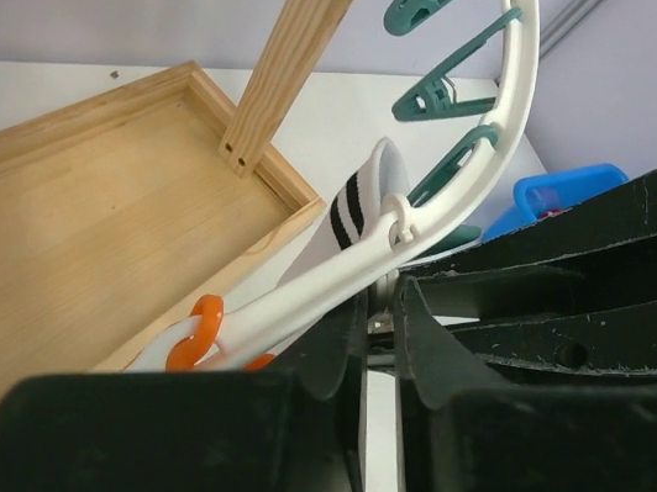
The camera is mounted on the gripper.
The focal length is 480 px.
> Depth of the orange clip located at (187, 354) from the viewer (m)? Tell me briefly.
Estimated at 0.095 meters.
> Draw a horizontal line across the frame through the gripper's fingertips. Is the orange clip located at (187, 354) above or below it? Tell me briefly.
The orange clip located at (187, 354) appears below the gripper's fingertips in the frame.
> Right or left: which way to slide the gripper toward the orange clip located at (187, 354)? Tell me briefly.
I'd say left.
